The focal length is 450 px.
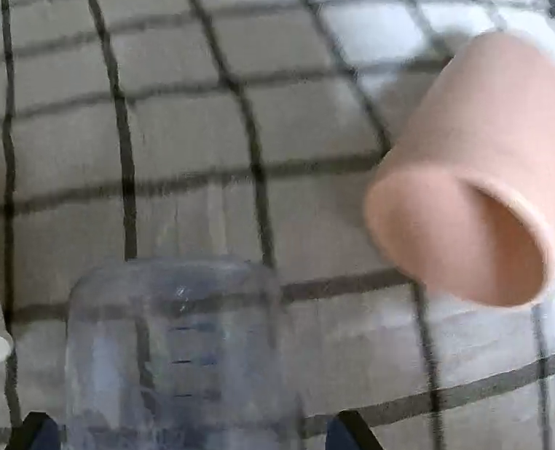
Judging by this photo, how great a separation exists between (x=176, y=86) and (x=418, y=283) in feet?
0.46

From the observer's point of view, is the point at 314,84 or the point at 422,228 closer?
the point at 422,228

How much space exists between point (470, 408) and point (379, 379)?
0.04 metres

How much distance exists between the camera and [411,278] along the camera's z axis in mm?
181

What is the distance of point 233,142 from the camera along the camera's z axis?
0.647 feet

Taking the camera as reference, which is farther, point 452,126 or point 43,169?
point 43,169

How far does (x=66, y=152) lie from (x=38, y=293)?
0.07 meters

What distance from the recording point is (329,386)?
0.536 feet

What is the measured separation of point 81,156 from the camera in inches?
7.48

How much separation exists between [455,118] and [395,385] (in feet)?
0.33

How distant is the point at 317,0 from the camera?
23.4 cm

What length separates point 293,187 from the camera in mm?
191

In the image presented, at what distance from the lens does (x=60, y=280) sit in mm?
170

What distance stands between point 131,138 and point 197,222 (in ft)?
0.17

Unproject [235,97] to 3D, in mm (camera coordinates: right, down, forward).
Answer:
(-18, -60, 206)

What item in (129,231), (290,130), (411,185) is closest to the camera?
(411,185)

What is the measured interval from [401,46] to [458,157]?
0.13 m

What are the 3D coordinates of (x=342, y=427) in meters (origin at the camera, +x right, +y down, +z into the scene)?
(0.018, 0.049, 0.103)

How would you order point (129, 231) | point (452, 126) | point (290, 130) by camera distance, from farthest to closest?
point (290, 130), point (129, 231), point (452, 126)

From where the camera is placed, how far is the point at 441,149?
130 millimetres

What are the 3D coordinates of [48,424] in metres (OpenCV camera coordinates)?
(-0.057, 0.050, 0.094)

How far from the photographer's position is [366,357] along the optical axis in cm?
16.8
